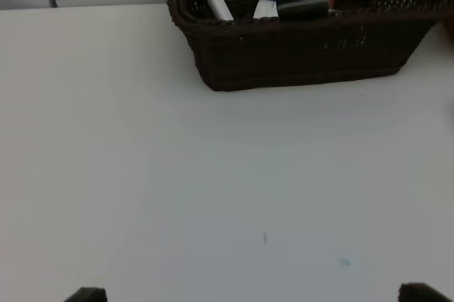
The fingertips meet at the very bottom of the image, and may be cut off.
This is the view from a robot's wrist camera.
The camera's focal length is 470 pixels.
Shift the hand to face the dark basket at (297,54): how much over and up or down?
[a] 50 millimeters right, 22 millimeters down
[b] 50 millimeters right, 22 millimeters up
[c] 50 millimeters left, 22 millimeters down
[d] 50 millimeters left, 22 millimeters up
b
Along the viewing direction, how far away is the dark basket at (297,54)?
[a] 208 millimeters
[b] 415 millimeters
b
